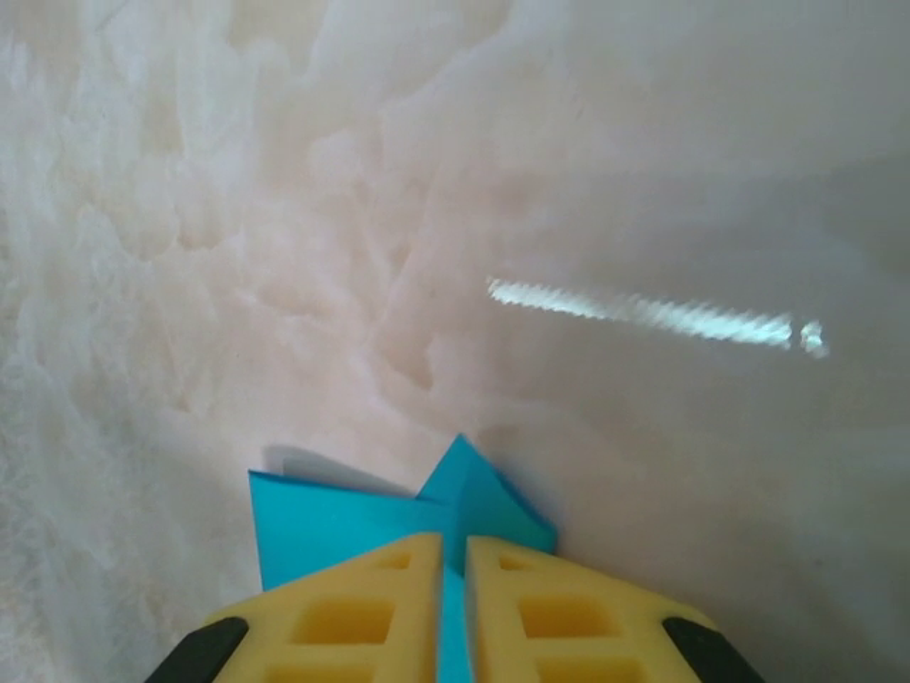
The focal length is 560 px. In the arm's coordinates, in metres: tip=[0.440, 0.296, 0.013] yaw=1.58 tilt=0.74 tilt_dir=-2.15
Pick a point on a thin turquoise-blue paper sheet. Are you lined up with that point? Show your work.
Thin turquoise-blue paper sheet: pixel (314, 525)
Going straight down, the gripper lands at: (471, 551)
Error right in the picture: about -0.038 m
Error up in the picture: about -0.003 m
Picture right, in the arm's axes = (cos(yaw), sin(yaw)) = (cos(1.58), sin(1.58)) = (-0.009, 1.000)
Picture up, in the arm's axes = (-sin(yaw), cos(yaw)) = (-1.000, -0.009)
Move = error right * picture right + error up * picture up = -0.038 * (-0.009, 1.000) + (-0.003) * (-1.000, -0.009) = (0.003, -0.038) m
Target = tip + move = (0.440, 0.296) + (0.003, -0.038) = (0.443, 0.258) m
Length of the move = sqrt(0.003^2 + (-0.038)^2) = 0.038 m
Lined up (within 0.02 m)? 0.038 >= 0.02, so no
